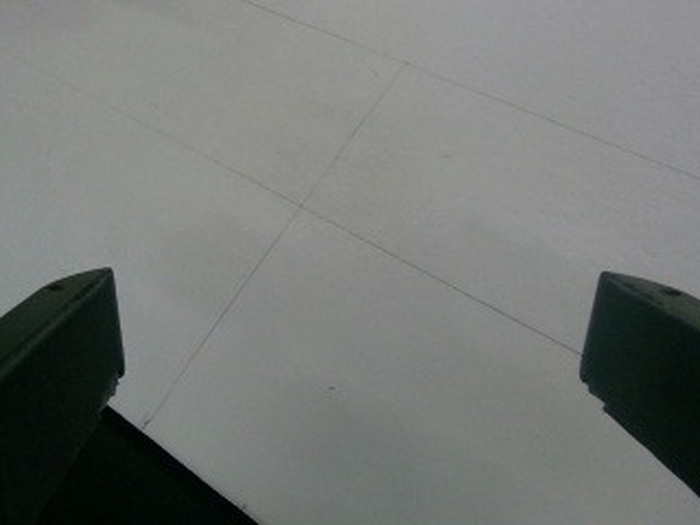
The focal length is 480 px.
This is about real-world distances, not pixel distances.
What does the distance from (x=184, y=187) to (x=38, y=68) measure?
12.0cm

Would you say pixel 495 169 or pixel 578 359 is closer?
pixel 578 359

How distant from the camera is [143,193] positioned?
209 mm

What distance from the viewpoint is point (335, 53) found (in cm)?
23.9

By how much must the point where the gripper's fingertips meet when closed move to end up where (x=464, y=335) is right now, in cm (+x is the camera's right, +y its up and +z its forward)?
(4.5, -1.9, 7.1)

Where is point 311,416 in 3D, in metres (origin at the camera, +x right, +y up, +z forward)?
(-0.014, -0.056, 0.172)

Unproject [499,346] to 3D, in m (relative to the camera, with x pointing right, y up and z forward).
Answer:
(0.055, -0.031, 0.182)

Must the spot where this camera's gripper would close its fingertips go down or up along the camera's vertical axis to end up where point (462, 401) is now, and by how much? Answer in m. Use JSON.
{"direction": "down", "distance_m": 0.041}

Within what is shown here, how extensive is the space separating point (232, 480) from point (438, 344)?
89mm

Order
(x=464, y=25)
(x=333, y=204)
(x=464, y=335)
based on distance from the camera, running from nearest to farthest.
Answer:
(x=464, y=335) < (x=333, y=204) < (x=464, y=25)

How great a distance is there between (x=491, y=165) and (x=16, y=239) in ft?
0.703

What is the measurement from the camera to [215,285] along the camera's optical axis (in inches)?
7.54

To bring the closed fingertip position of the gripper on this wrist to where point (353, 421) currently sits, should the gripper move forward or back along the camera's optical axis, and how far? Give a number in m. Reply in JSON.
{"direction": "forward", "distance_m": 0.059}

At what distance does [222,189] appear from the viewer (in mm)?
209

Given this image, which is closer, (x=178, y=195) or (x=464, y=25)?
(x=178, y=195)

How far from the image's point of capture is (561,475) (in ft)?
0.541

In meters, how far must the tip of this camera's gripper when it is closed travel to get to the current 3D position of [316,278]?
0.081

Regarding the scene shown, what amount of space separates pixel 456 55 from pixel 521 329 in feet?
0.448

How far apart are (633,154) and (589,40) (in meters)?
0.065

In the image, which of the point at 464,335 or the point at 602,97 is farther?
the point at 602,97

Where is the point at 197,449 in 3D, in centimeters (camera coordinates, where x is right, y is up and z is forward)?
(-5.5, -6.8, 16.8)

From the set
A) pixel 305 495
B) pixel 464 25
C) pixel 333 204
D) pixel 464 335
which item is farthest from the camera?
pixel 464 25

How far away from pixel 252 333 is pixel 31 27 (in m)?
0.225

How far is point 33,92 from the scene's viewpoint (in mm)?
233

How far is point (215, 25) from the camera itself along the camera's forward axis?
0.248 m

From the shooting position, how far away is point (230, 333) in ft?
0.604

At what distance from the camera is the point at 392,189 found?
208 mm
